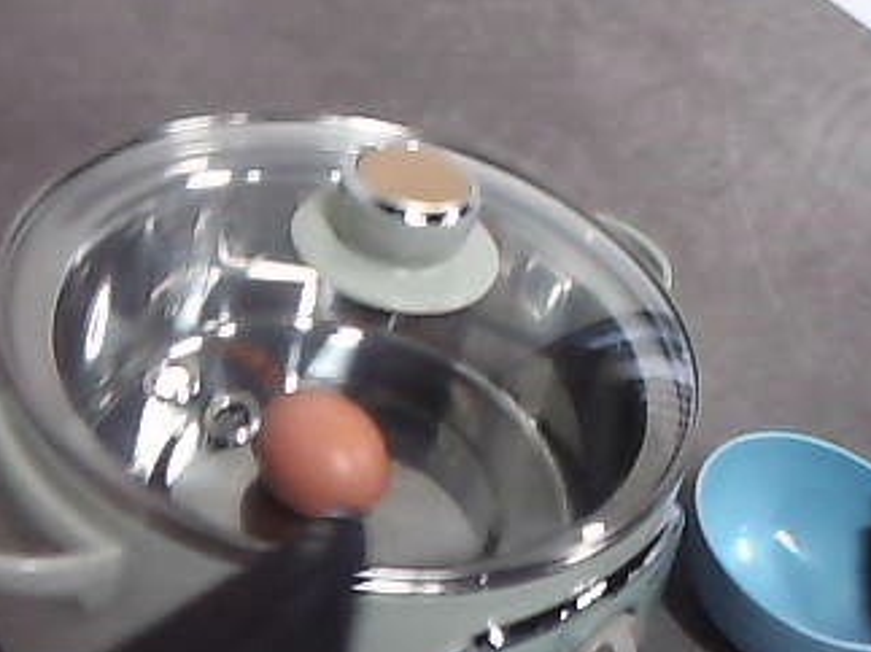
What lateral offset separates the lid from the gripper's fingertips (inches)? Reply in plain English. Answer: In the left-right direction, the lid is displaced from the claw by 2.6 in left.
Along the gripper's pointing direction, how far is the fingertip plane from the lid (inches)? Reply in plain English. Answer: The gripper's remaining advance to be level with the lid is 10.3 in.
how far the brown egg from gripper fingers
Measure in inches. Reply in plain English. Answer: Distance from the claw tips to the brown egg is estimated at 14.0 in.
